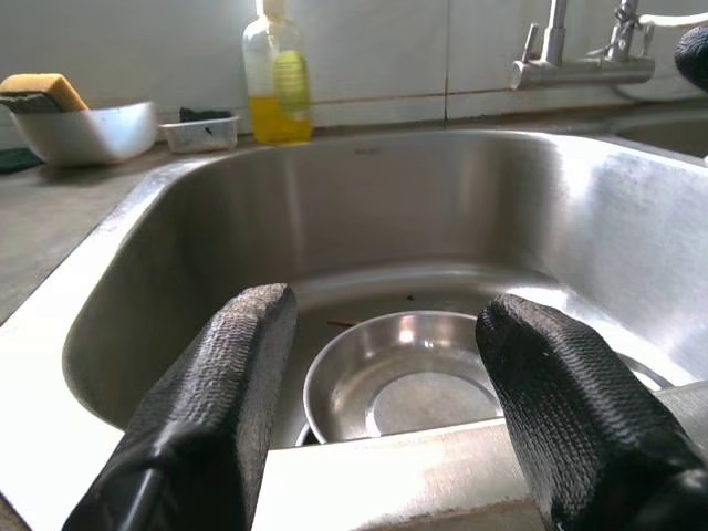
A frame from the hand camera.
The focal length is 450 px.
What depth does the camera see the point at (371, 377) at (centimetres)?
Answer:
37.9 centimeters
What depth does the camera see the point at (247, 99) at (centimetres)?
Answer:
54.0 centimeters
What depth does the camera see the point at (687, 371) at (centimetres)?
Answer:
37.4 centimeters
What depth does the camera see the point at (630, 392) at (centimetres)?
Answer:
6.2 centimeters
What depth does the camera see the point at (482, 80) at (centimetres)?
Answer:
58.0 centimeters
What depth does the camera see the point at (500, 361) at (centimetres)?
Answer:
9.5 centimeters
What's the camera depth reading for the point at (298, 401) (centimetres)?
Answer:
42.0 centimeters
